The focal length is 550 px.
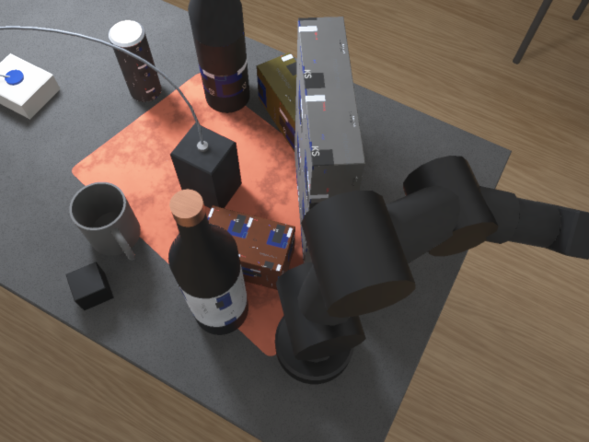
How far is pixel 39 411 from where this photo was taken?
4.953ft

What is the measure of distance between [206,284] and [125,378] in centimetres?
111.2

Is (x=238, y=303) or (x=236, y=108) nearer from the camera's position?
(x=238, y=303)

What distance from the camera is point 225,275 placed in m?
0.585

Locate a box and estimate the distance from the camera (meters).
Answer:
(258, 244), 0.729 meters

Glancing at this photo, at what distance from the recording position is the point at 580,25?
221.4 cm

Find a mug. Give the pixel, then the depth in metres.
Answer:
[101, 212], 0.817 metres

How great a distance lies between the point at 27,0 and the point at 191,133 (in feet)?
1.758

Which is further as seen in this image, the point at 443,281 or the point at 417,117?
the point at 417,117

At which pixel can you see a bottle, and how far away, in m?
(207, 267), 0.565 m

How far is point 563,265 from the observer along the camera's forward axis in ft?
5.667

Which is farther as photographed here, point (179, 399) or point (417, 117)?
point (179, 399)

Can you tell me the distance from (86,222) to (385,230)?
19.72 inches

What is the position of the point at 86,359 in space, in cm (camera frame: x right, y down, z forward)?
(-59.4, 39.6, 157.5)

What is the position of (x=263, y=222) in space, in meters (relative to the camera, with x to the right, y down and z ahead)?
(-0.042, 0.002, 0.744)

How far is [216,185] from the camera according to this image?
2.509ft

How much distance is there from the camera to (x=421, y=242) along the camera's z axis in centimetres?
51.4

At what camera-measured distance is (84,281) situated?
736 mm

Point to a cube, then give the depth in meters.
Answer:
(89,286), 0.732 meters

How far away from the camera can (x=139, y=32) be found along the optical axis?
818 millimetres

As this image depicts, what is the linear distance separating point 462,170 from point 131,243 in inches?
18.64
